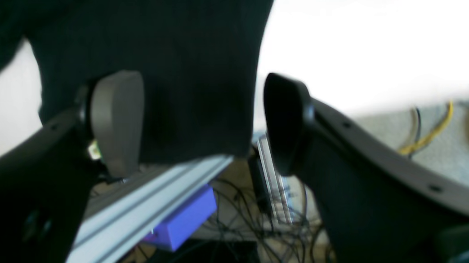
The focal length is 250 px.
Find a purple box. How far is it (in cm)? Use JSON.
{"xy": [183, 221], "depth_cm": 34.9}
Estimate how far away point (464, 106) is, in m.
0.635
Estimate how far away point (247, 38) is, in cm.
19.4
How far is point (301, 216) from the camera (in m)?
0.861
